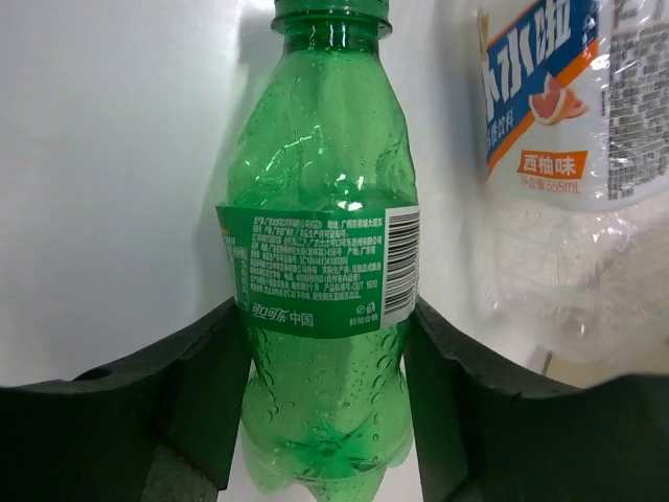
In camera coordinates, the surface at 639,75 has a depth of 12.2 centimetres.
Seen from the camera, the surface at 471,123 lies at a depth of 17.9 centimetres.
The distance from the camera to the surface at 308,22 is 10.8 centimetres.
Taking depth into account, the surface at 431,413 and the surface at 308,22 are 10.4 centimetres apart.
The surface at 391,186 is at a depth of 10.9 centimetres.
